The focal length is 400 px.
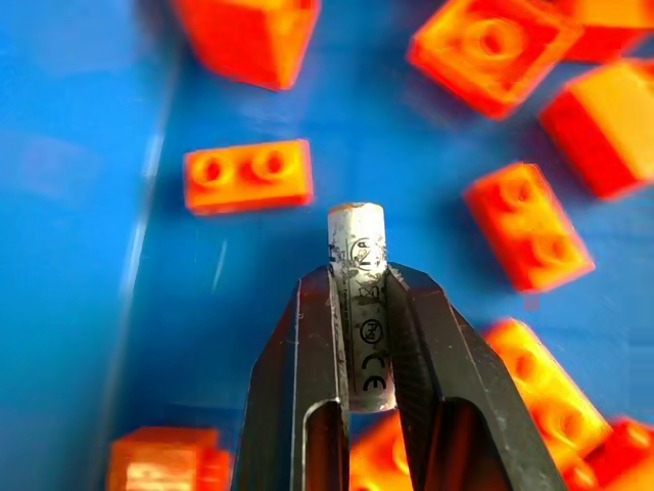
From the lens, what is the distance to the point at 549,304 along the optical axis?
0.116 meters

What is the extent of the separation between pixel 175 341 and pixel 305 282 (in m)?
0.050

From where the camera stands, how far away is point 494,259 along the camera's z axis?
119mm

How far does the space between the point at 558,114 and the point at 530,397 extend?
8.2cm

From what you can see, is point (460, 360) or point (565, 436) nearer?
point (460, 360)

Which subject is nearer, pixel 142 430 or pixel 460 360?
pixel 460 360

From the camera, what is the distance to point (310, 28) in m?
0.134

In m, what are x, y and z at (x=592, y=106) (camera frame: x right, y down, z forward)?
(0.075, -0.038, 0.110)

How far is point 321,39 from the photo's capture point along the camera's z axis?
13.4cm

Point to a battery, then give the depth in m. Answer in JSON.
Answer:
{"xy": [359, 296], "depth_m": 0.095}

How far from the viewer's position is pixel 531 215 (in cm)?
10.9

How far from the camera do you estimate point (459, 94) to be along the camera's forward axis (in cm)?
12.6

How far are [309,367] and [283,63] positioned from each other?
0.301ft

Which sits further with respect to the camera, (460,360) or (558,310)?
(558,310)

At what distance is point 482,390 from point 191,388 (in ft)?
0.272

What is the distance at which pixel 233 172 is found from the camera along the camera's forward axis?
0.112 meters

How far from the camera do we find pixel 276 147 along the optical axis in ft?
0.370

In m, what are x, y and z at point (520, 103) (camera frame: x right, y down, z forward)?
(0.064, -0.045, 0.127)
